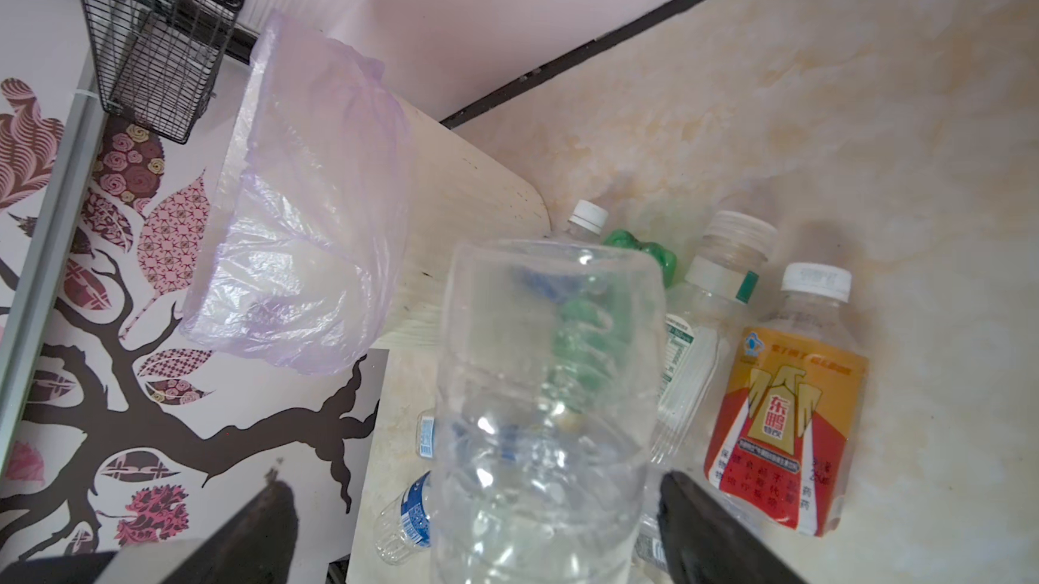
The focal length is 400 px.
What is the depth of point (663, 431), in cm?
25.5
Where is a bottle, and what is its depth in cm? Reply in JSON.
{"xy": [777, 460], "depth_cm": 20.8}
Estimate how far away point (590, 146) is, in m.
0.43
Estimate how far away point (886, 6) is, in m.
0.26
